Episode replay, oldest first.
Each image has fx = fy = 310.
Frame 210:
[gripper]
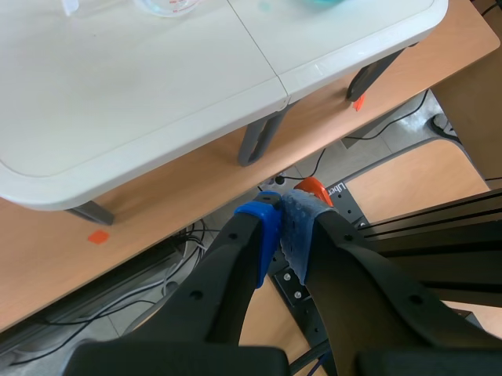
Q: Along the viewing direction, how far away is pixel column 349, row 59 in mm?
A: 331 millimetres.
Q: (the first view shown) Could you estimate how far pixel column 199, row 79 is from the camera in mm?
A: 293 millimetres.
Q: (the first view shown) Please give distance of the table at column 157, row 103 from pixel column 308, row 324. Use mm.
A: 370 millimetres.
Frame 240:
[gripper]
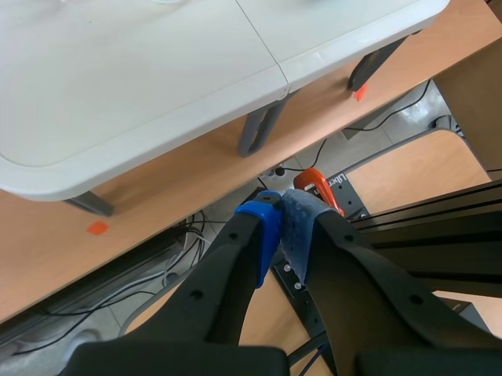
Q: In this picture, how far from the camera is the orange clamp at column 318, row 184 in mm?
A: 492 millimetres.
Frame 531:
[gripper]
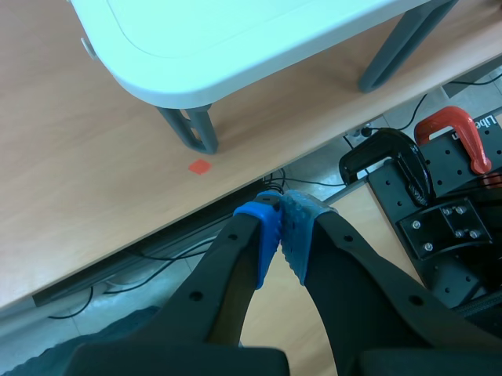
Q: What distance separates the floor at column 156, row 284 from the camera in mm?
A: 1132 millimetres.
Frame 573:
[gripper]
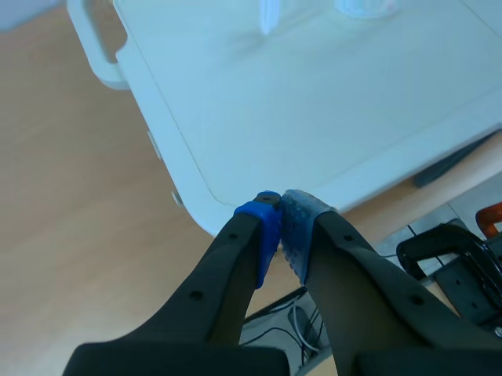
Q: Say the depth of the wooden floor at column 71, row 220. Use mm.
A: 483 millimetres.
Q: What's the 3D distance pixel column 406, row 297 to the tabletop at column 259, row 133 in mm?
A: 185 millimetres.
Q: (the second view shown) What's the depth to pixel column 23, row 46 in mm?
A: 261 millimetres.
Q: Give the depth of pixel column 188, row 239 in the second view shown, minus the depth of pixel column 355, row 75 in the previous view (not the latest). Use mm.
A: 677 millimetres.
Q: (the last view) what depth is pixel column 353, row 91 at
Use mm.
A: 237 millimetres.
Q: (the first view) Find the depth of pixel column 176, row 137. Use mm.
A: 276 millimetres.
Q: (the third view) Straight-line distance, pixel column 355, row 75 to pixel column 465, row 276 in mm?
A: 299 millimetres.
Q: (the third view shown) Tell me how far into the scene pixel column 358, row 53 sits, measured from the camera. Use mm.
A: 431 millimetres.
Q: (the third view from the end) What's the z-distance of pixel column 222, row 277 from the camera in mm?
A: 73 millimetres.
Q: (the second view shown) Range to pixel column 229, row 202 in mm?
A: 1135 millimetres.
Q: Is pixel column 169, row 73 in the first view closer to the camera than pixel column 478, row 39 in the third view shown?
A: Yes.
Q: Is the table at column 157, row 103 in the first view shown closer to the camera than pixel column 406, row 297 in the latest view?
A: No.
